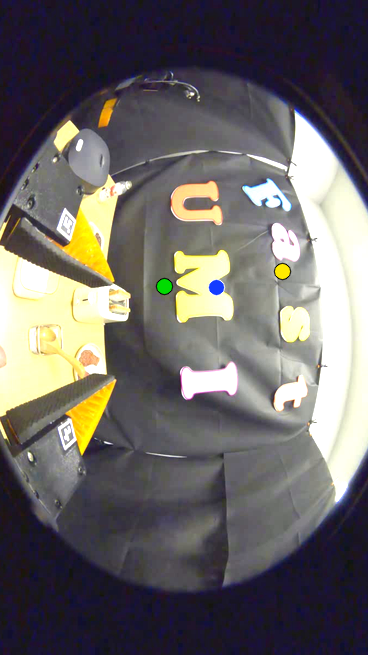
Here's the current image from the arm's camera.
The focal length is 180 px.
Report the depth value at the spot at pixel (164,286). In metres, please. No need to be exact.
Approximately 0.86 m.
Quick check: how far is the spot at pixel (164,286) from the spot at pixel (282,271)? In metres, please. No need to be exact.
Approximately 0.76 m.
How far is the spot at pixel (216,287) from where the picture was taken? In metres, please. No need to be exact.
Approximately 0.86 m.
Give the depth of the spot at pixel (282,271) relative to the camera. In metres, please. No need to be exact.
Approximately 0.82 m.
